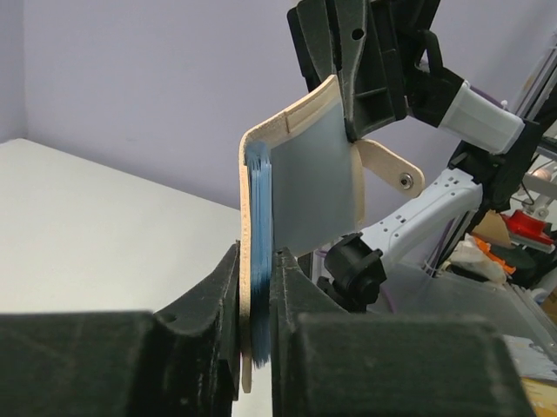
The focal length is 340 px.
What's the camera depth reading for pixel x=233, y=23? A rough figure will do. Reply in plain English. The distance from the camera to pixel x=233, y=23 comes out to 68 cm.
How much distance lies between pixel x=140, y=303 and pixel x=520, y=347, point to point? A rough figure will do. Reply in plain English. Pixel x=140, y=303 and pixel x=520, y=347 are 70 cm apart.
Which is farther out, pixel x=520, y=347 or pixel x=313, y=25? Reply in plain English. Between pixel x=520, y=347 and pixel x=313, y=25, the one lying at greater depth is pixel x=520, y=347.
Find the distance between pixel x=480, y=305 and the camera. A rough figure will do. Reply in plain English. The camera depth at pixel x=480, y=305 is 76 cm.
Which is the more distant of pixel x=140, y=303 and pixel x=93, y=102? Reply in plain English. Depth comparison of pixel x=140, y=303 and pixel x=93, y=102: the farther is pixel x=93, y=102.
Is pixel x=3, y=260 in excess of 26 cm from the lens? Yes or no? yes
